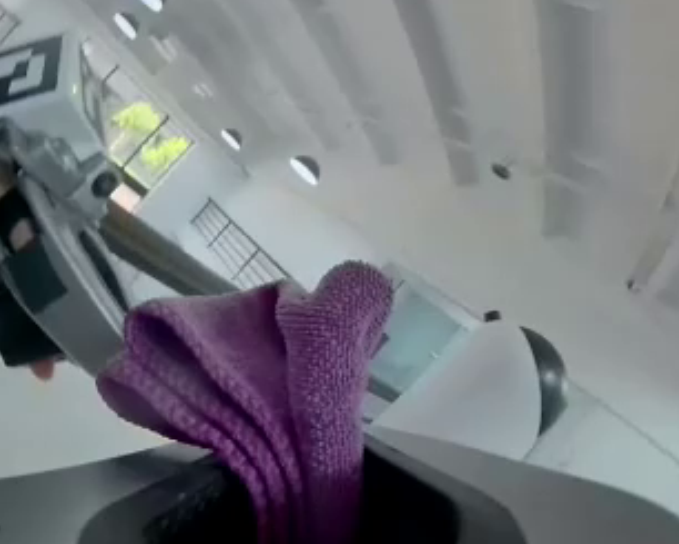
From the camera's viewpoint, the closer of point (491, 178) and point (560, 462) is point (560, 462).
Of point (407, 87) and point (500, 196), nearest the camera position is point (407, 87).
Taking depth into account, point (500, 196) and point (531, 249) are 85 cm apart.
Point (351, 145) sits 557 cm from the camera.
